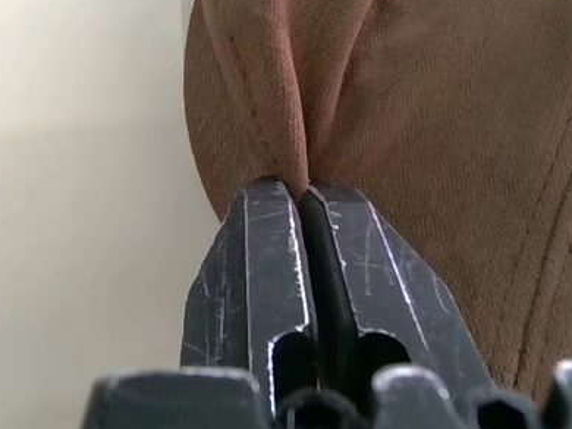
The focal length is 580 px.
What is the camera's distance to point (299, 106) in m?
0.09

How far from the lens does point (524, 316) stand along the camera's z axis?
0.10m

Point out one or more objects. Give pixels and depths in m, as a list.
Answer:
- brown fabric (449, 47): 0.110 m

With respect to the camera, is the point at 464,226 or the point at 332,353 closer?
the point at 332,353

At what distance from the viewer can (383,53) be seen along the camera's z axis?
0.11 m

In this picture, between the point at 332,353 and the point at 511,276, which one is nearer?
the point at 332,353

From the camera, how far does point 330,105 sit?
101mm

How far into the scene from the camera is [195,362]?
65mm

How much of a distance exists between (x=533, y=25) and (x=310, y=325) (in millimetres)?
80

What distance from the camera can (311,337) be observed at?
63 millimetres

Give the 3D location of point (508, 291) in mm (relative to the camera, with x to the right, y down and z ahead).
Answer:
(38, 13, 103)

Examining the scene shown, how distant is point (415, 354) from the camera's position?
62 mm

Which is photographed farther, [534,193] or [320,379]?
[534,193]

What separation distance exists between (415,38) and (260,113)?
0.04 m

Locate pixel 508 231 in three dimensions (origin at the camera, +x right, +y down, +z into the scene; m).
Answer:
(0.039, 0.003, 0.105)

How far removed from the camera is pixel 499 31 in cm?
11.0
